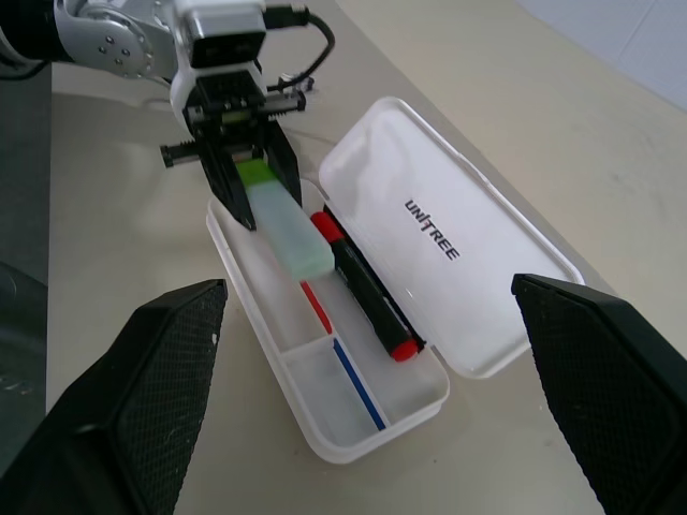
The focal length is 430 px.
Point (469, 267) and point (605, 303): which one is nearer to the camera? Reply in plain English. -> Between point (469, 267) and point (605, 303), the lens is nearest to point (605, 303).
Range to point (479, 214) in inches? Reply in plain English. -> Point (479, 214) sits 10.3 inches from the camera.
Depth-wise, which is further back, point (596, 182) or point (382, 327)? Reply in plain English. -> Of point (596, 182) and point (382, 327), the more remote from the camera is point (596, 182).
Depth reading at point (237, 218) in inches? Reply in plain English. -> The depth of point (237, 218) is 10.1 inches.
what is distance of point (213, 285) to the camera
Measure in inches. Reply in plain English. -> In this image, the depth of point (213, 285) is roughly 3.7 inches.
Point (213, 285) to point (596, 182), how far in inches? Reply in plain English. -> From point (213, 285) to point (596, 182) it is 18.6 inches.
Give an estimate of the distance between point (382, 327) and point (237, 218). Measure in inches. Reply in plain English. -> The distance separating point (382, 327) and point (237, 218) is roughly 4.3 inches.
